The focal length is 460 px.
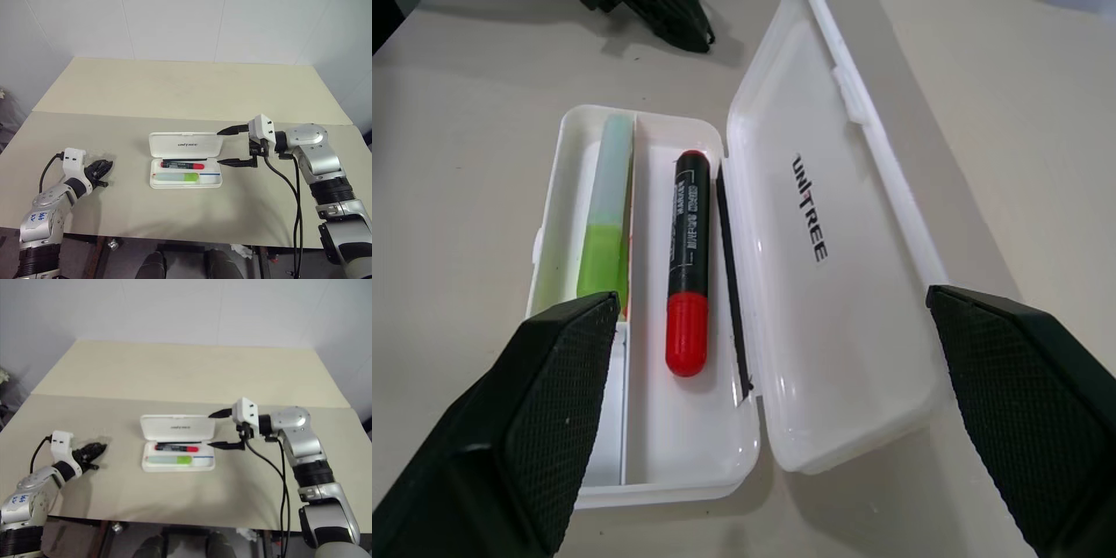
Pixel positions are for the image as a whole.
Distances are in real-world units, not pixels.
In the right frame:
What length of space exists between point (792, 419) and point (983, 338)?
0.309 feet

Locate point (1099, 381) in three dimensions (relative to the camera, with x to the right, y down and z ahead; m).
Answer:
(0.049, 0.014, 0.062)

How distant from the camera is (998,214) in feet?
1.014

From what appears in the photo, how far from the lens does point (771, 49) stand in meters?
0.229

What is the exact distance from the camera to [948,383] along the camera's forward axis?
0.336 feet

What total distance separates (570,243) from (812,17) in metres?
0.148

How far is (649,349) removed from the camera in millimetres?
195

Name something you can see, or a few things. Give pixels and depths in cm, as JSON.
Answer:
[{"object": "slim red-and-black marker pen", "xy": [688, 272], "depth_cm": 19.9}]

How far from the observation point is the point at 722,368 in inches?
7.70

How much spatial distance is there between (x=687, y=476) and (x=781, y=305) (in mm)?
74

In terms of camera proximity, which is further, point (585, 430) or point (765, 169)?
point (765, 169)

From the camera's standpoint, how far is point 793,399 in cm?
16.5

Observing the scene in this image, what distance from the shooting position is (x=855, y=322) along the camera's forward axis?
0.140m

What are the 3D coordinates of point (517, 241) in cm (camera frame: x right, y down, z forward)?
(-10.2, -1.7, 21.1)

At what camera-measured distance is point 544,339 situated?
0.069m

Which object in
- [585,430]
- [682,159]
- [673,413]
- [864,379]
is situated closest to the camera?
[585,430]

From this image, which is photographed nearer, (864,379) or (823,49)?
(864,379)

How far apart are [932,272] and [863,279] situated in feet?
0.096
